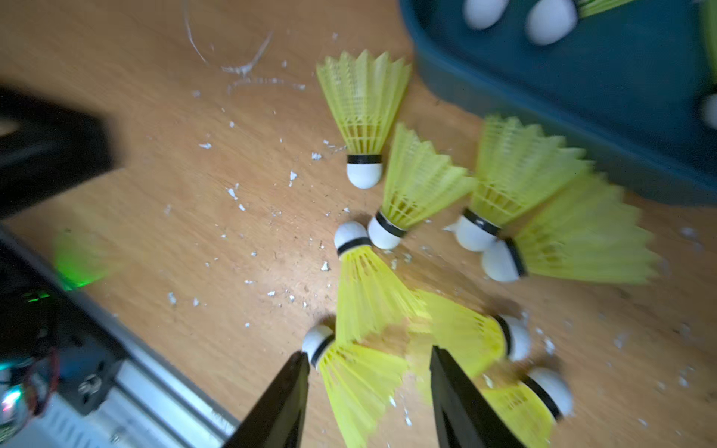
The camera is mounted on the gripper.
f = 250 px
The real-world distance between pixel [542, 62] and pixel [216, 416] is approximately 37 cm.
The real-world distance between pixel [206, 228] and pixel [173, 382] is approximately 14 cm.
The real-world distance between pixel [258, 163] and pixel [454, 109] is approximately 16 cm.
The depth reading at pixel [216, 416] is 22 cm.
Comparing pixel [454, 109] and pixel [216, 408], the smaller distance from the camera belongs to pixel [454, 109].
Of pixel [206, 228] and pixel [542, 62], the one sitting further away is pixel [206, 228].
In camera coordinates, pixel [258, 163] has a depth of 22 cm.
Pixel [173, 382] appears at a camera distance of 23 cm.
